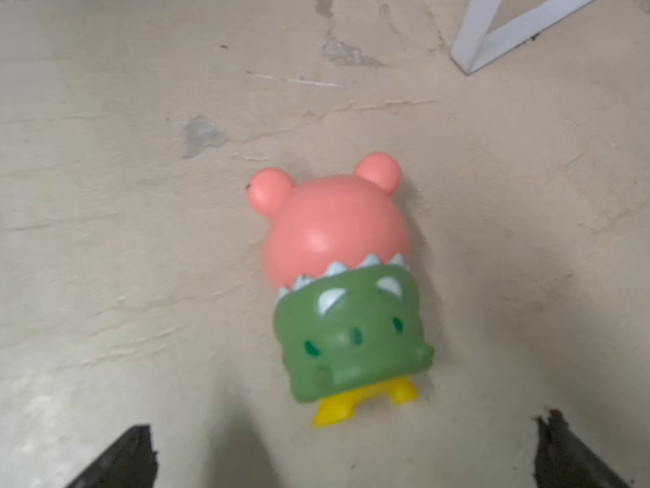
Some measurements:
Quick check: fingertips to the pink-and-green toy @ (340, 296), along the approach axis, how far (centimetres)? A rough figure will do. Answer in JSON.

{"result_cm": 2}

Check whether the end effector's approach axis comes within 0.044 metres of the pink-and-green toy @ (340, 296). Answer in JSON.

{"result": true}

